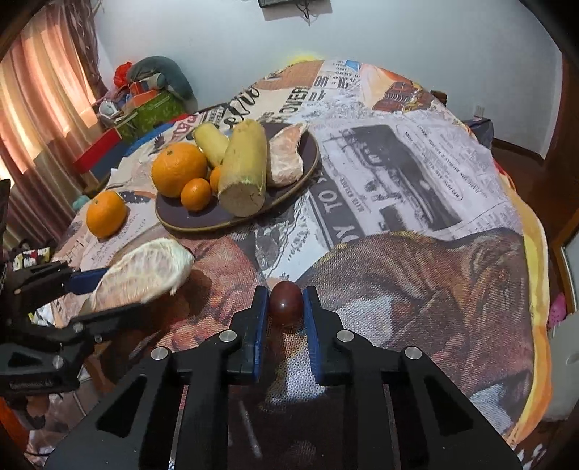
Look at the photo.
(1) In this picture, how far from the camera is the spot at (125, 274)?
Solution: 12.4 cm.
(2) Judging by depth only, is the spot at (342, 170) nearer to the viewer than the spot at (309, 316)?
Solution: No.
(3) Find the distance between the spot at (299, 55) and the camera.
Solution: 104.9 cm.
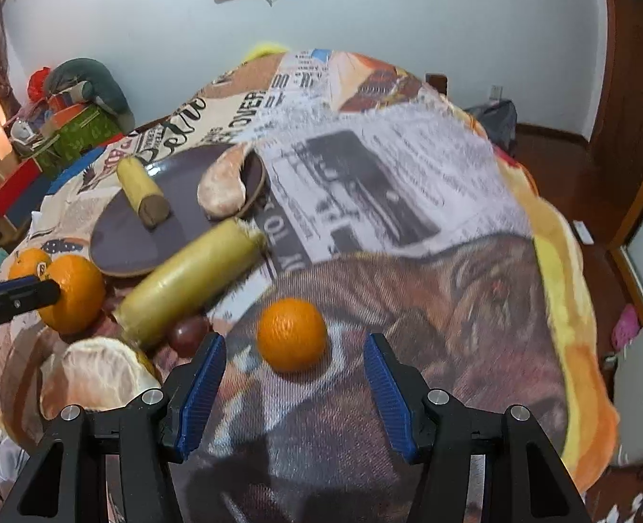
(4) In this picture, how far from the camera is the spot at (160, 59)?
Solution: 112.0 cm.
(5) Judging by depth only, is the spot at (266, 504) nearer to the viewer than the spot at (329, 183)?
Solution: Yes.
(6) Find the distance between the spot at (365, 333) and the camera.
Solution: 15.9 cm.
